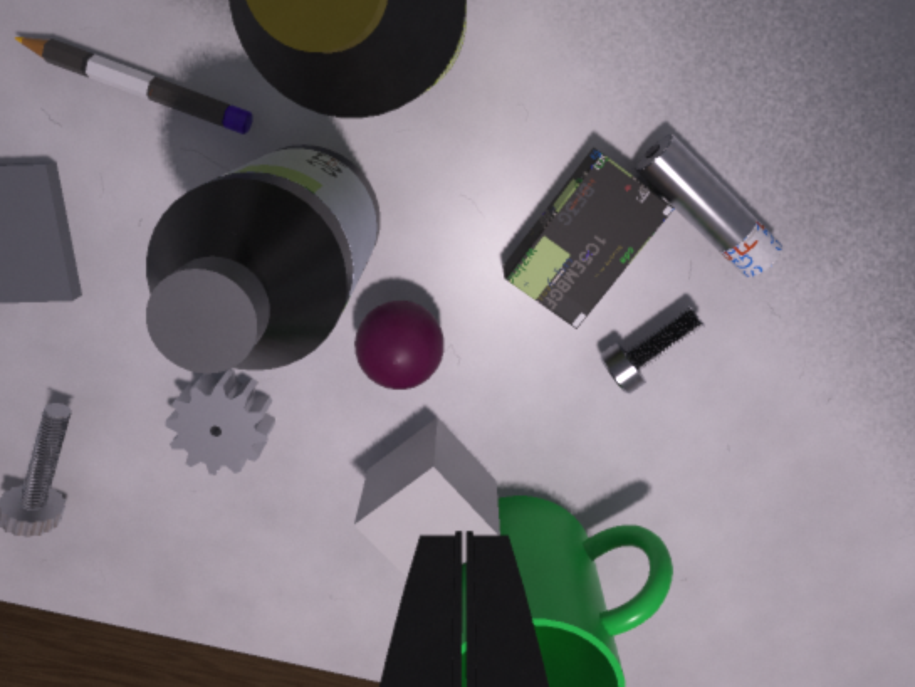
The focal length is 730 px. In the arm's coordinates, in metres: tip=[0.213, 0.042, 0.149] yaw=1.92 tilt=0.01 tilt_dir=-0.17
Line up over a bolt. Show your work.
Bolt: pixel (635, 358)
Going straight down, the gripper lands at: (466, 254)
Offset right in the picture ≈ 0.076 m
Offset up in the picture ≈ -0.045 m
Picture right, in the arm's axes = (cos(yaw), sin(yaw)) = (cos(1.92), sin(1.92)) = (-0.342, 0.940)
Picture up, in the arm's axes = (-sin(yaw), cos(yaw)) = (-0.940, -0.342)
Move = offset right · picture right + offset up · picture up = 0.076 · (-0.342, 0.940) + (-0.045) · (-0.940, -0.342) = (0.016, 0.087) m
New position = tip + move = (0.213, 0.042) + (0.016, 0.087) = (0.229, 0.129) m
Length of the move = √(0.016² + 0.087²) = 0.088 m
Lined up to begin with (within 0.02 m)? 0.088 ≥ 0.02, so no
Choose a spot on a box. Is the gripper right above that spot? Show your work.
Box: pixel (586, 239)
Going straight down, the gripper lands at: (466, 254)
Offset right in the picture ≈ 0.051 m
Offset up in the picture ≈ 0.012 m
Picture right, in the arm's axes = (cos(yaw), sin(yaw)) = (cos(1.92), sin(1.92)) = (-0.342, 0.940)
Picture up, in the arm's axes = (-sin(yaw), cos(yaw)) = (-0.940, -0.342)
Move = offset right · picture right + offset up · picture up = 0.051 · (-0.342, 0.940) + 0.012 · (-0.940, -0.342) = (-0.029, 0.044) m
New position = tip + move = (0.213, 0.042) + (-0.029, 0.044) = (0.184, 0.086) m
Length of the move = √((-0.029)² + 0.044²) = 0.053 m
Lined up (within 0.02 m)? 0.053 ≥ 0.02, so no
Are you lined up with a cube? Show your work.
Cube: pixel (427, 496)
Going straight down, the gripper lands at: (466, 254)
Offset right in the picture ≈ -0.017 m
Offset up in the picture ≈ -0.097 m
Picture right, in the arm's axes = (cos(yaw), sin(yaw)) = (cos(1.92), sin(1.92)) = (-0.342, 0.940)
Picture up, in the arm's axes = (-sin(yaw), cos(yaw)) = (-0.940, -0.342)
Move = offset right · picture right + offset up · picture up = -0.017 · (-0.342, 0.940) + (-0.097) · (-0.940, -0.342) = (0.097, 0.017) m
New position = tip + move = (0.213, 0.042) + (0.097, 0.017) = (0.310, 0.059) m
Length of the move = √(0.097² + 0.017²) = 0.098 m
Lined up (within 0.02 m)? 0.098 ≥ 0.02, so no
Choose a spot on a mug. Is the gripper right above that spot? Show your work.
Mug: pixel (575, 590)
Going straight down, the gripper lands at: (466, 254)
Offset right in the picture ≈ 0.047 m
Offset up in the picture ≈ -0.132 m
Picture right, in the arm's axes = (cos(yaw), sin(yaw)) = (cos(1.92), sin(1.92)) = (-0.342, 0.940)
Picture up, in the arm's axes = (-sin(yaw), cos(yaw)) = (-0.940, -0.342)
Move = offset right · picture right + offset up · picture up = 0.047 · (-0.342, 0.940) + (-0.132) · (-0.940, -0.342) = (0.108, 0.089) m
New position = tip + move = (0.213, 0.042) + (0.108, 0.089) = (0.321, 0.131) m
Length of the move = √(0.108² + 0.089²) = 0.140 m
Lined up (within 0.02 m)? 0.140 ≥ 0.02, so no
